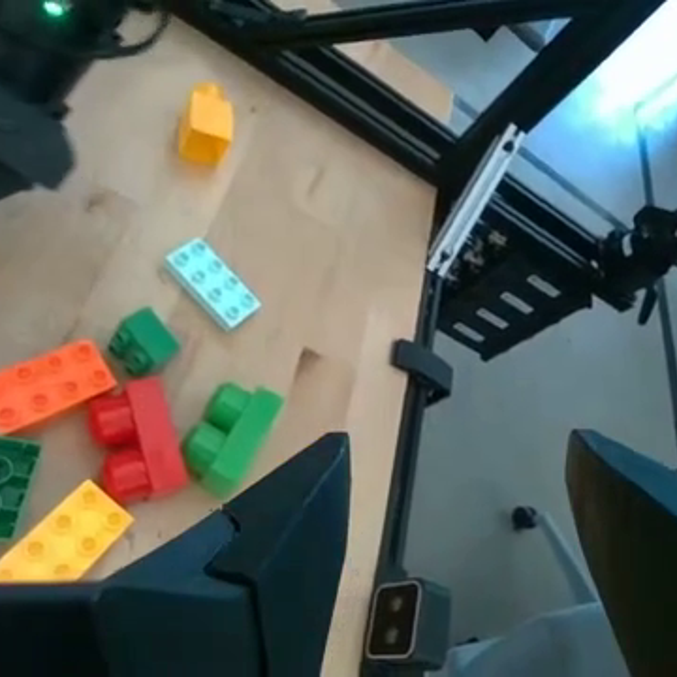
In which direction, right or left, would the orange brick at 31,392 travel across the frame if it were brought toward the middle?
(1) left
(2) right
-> 2
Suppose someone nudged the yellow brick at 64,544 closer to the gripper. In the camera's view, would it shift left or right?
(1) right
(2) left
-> 1
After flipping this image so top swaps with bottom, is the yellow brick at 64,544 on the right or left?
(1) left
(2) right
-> 1
